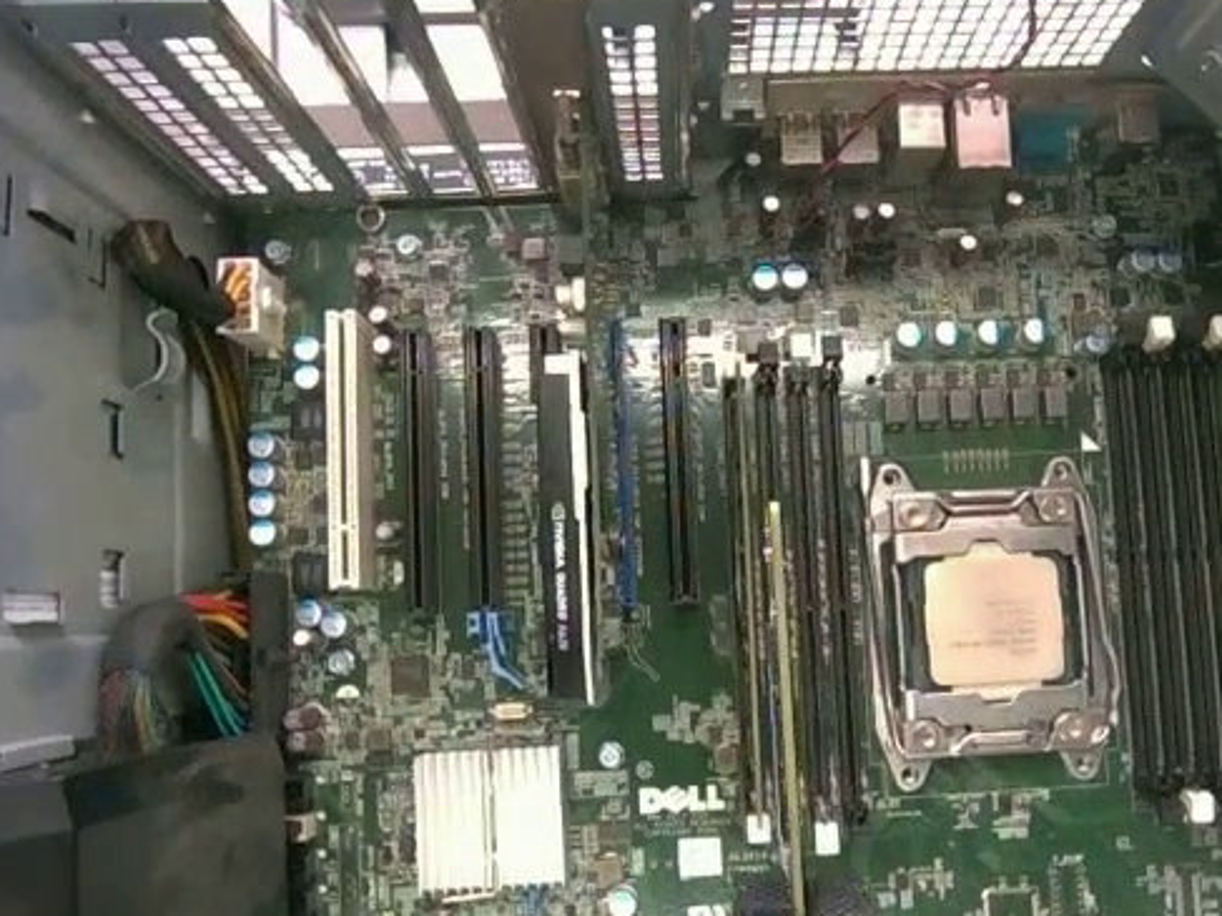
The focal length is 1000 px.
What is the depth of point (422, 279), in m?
0.32
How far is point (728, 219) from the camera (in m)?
0.33
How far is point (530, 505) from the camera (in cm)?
31.3
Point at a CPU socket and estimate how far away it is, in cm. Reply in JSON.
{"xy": [992, 623], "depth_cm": 31.1}
